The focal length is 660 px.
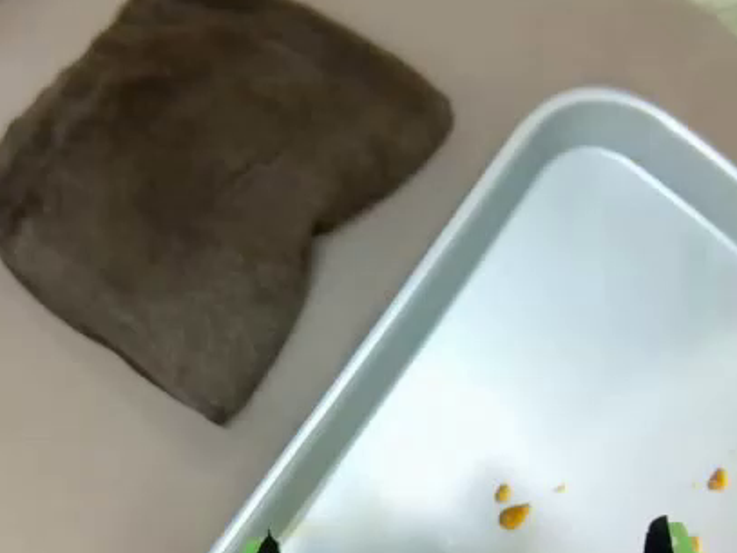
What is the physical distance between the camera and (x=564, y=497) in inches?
9.28

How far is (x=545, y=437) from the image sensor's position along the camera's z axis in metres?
0.24

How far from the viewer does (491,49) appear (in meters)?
0.29

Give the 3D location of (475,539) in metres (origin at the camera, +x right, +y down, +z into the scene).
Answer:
(0.041, 0.097, 0.230)

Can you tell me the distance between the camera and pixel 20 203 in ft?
0.82

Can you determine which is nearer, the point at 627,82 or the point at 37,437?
the point at 37,437

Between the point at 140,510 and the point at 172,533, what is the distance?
0.051 ft

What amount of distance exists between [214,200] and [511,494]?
0.16m

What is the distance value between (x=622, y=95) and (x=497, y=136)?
5.7cm

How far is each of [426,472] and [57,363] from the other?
15.2 centimetres

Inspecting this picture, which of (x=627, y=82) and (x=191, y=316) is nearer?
(x=191, y=316)

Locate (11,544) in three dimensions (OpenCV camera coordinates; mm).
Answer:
(-143, 104, 222)

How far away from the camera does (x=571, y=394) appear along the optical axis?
0.811ft

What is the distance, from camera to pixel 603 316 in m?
0.26

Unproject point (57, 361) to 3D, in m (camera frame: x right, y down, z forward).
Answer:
(-0.125, 0.032, 0.244)

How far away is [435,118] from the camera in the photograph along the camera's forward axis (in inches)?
10.47

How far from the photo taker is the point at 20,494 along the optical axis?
0.23 metres

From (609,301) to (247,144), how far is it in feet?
0.52

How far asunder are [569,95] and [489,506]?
16.5 cm

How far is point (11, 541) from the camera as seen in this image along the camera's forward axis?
22.2 cm

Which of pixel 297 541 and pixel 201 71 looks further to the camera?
pixel 201 71
